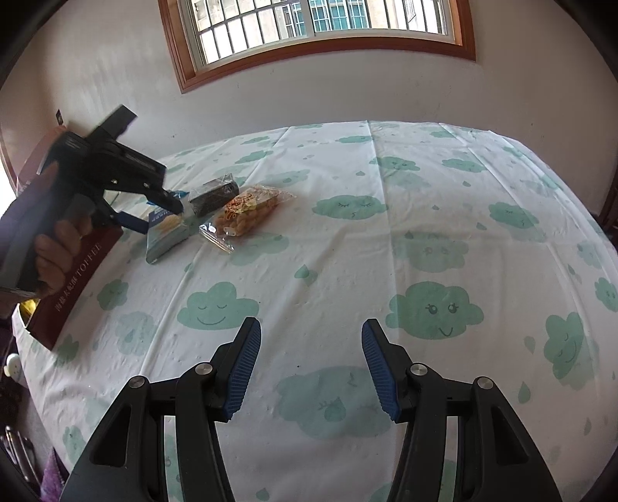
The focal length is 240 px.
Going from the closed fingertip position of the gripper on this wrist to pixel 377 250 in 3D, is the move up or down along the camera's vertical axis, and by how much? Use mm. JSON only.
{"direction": "up", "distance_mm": 46}

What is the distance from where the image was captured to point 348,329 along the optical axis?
0.142m

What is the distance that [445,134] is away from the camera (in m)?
0.365

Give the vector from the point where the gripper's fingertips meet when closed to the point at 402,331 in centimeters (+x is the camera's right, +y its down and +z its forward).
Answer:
(5.5, 0.6, 0.4)

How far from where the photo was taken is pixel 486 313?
4.98 inches

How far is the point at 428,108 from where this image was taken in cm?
84.6

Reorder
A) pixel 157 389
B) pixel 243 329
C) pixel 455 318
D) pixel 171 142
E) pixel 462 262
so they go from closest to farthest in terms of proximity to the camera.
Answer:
1. pixel 157 389
2. pixel 243 329
3. pixel 455 318
4. pixel 462 262
5. pixel 171 142

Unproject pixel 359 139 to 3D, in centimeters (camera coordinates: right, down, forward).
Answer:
(8.5, -21.3, 36.8)

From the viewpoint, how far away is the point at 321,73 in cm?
84.6

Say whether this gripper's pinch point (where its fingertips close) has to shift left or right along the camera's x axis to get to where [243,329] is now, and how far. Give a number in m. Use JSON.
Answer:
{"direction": "left", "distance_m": 0.032}

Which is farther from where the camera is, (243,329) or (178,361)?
(178,361)

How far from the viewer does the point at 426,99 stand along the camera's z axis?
817 millimetres

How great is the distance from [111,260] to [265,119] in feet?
3.608

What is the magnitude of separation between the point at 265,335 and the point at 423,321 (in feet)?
0.335

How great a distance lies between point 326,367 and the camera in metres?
0.127

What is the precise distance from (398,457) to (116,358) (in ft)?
0.734

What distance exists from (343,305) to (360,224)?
85 mm

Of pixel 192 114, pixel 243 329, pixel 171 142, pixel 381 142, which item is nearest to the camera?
pixel 243 329

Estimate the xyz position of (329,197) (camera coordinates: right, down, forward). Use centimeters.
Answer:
(2.0, -6.9, 24.7)

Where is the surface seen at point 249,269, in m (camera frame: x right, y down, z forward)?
(-0.050, 0.006, 0.192)

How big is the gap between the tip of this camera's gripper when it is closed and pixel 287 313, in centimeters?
3.3

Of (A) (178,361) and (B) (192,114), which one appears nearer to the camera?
(A) (178,361)

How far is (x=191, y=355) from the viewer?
0.143 metres

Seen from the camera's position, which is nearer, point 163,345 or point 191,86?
point 163,345

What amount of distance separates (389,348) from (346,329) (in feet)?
0.172

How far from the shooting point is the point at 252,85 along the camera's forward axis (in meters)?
0.933
